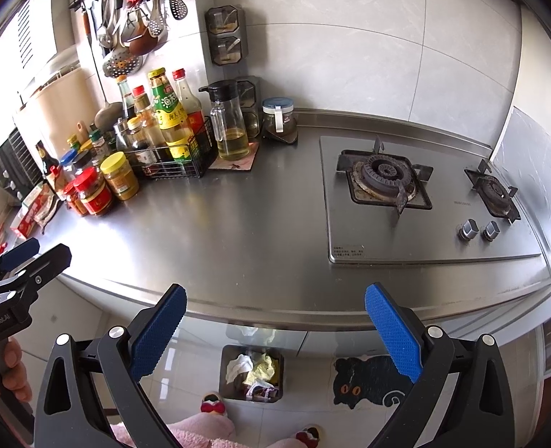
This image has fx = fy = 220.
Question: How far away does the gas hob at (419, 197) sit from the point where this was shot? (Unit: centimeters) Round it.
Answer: Roughly 42 centimeters.

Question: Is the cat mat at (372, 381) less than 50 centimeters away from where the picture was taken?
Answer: No

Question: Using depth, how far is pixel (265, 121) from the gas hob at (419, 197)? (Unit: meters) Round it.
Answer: It's about 0.44 meters.

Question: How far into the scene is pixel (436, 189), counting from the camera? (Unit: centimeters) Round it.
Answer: About 43 centimeters.

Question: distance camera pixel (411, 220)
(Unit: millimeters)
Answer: 376 millimeters, roughly.

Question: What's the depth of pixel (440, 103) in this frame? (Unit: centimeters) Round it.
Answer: I'd estimate 51 centimeters.

